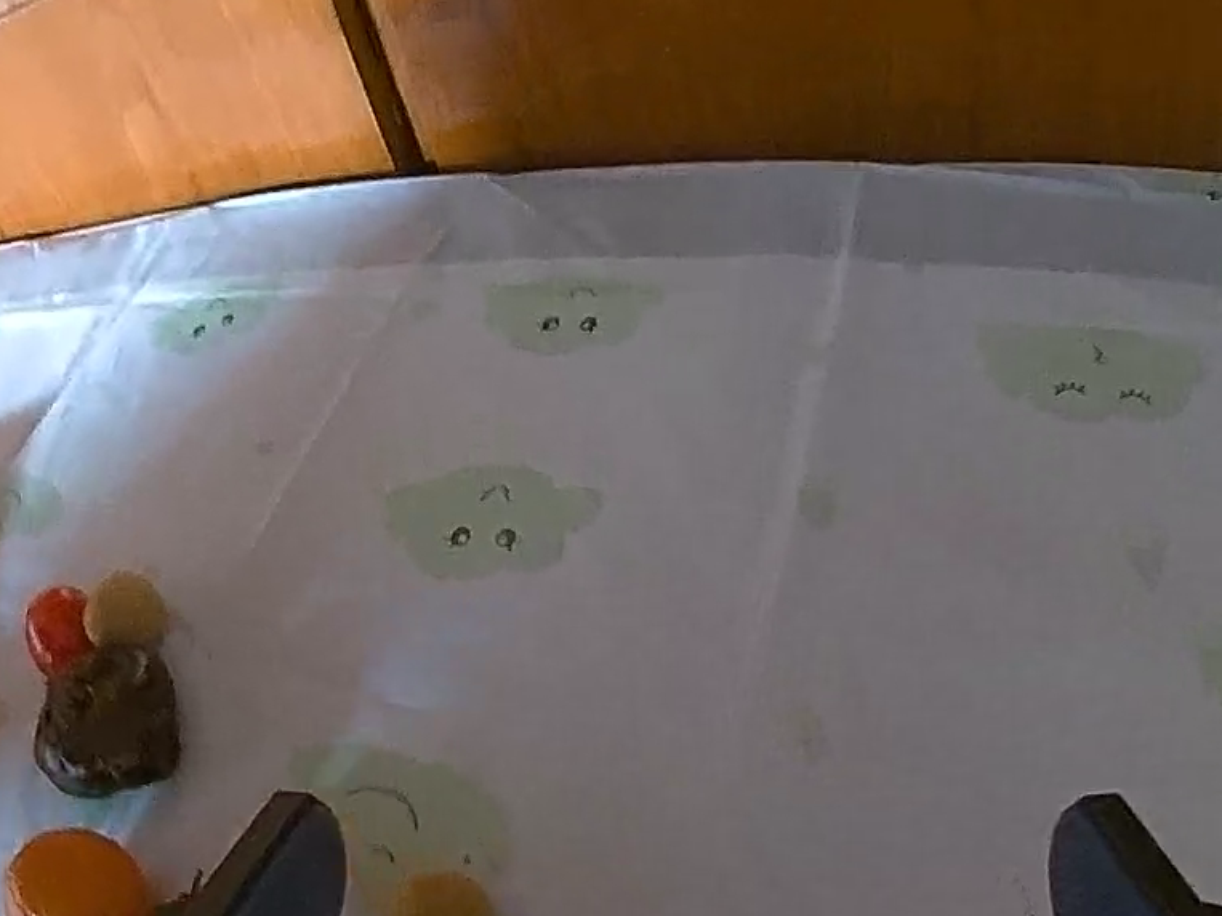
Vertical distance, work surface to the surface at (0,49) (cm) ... 11.8
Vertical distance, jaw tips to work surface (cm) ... 8.7
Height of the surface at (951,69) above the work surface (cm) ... 3.5
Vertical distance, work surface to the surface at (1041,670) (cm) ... 0.0
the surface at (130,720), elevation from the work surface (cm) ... 2.1
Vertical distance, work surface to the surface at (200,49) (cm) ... 7.9
